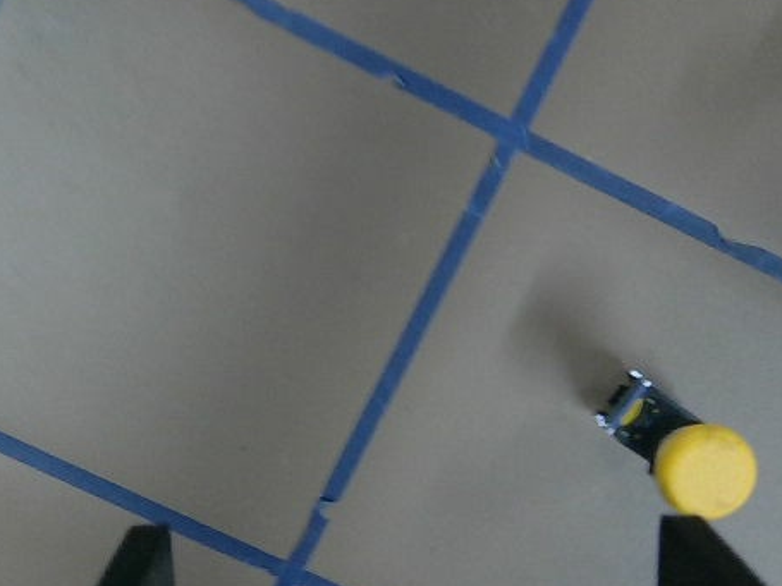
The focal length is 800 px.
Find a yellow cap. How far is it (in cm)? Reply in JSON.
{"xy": [703, 464], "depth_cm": 31.5}
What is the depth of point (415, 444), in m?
0.40
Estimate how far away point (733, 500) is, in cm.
31.7
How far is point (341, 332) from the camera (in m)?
0.39
